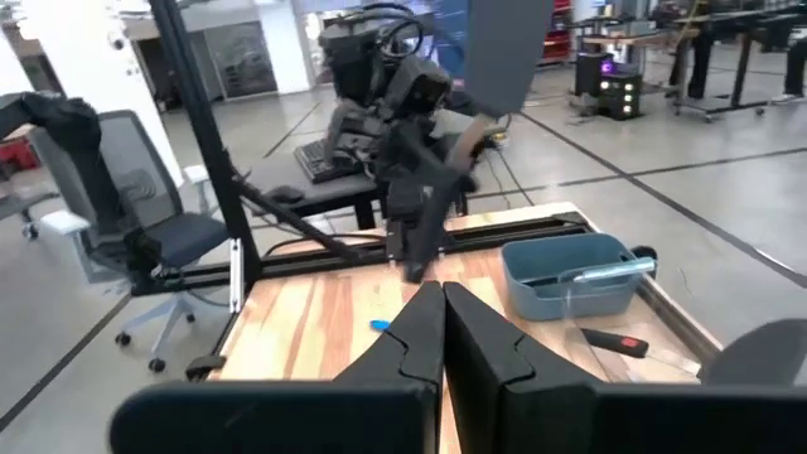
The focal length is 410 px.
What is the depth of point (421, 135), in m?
0.41
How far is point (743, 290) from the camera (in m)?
1.92
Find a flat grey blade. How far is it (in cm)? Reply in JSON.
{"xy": [505, 52], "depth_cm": 29.8}
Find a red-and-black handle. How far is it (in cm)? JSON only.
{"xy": [618, 341], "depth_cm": 54.4}
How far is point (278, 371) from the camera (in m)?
0.64
